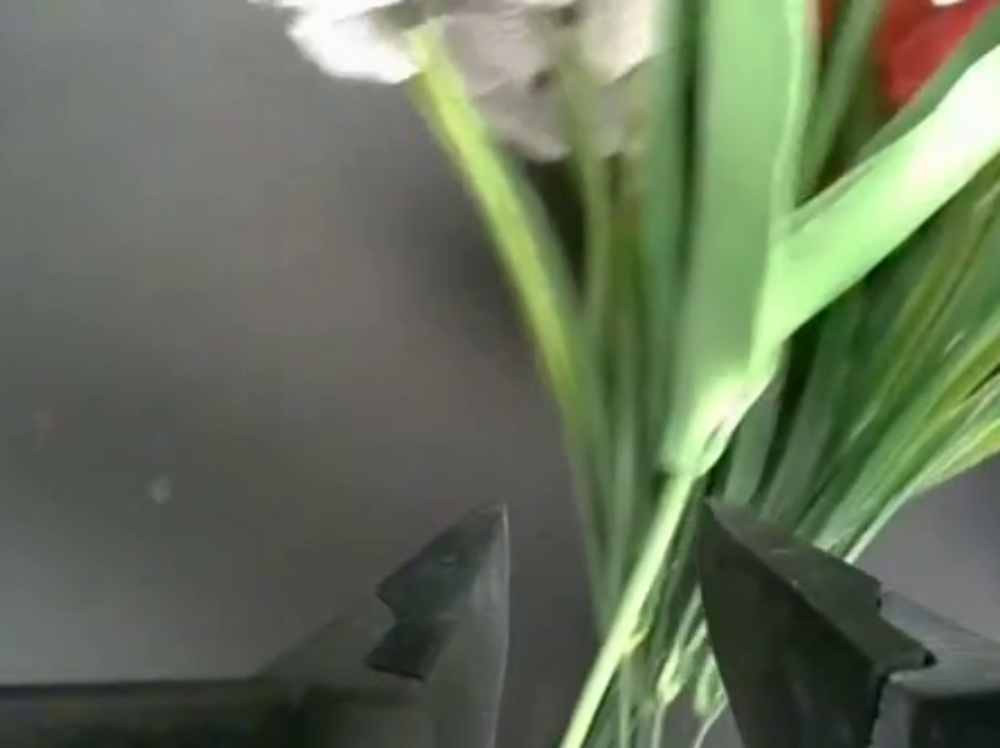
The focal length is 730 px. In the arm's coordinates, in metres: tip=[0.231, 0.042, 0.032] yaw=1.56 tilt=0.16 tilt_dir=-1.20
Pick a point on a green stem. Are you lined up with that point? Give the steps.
Green stem: at (630, 596)
Spot straight below the gripper: (626, 469)
Offset right in the picture: about 0.002 m
Offset up in the picture: about -0.025 m
Picture right, in the arm's axes = (cos(yaw), sin(yaw)) = (cos(1.56), sin(1.56)) = (0.011, 1.000)
Picture up, in the arm's axes = (-sin(yaw), cos(yaw)) = (-1.000, 0.011)
Move = offset right * picture right + offset up * picture up = 0.002 * (0.011, 1.000) + (-0.025) * (-1.000, 0.011) = (0.025, 0.002) m
New position = tip + move = (0.231, 0.042) + (0.025, 0.002) = (0.256, 0.044) m
Length of the move = sqrt(0.025^2 + 0.002^2) = 0.025 m
Lined up (within 0.02 m)? 0.025 >= 0.02, so no
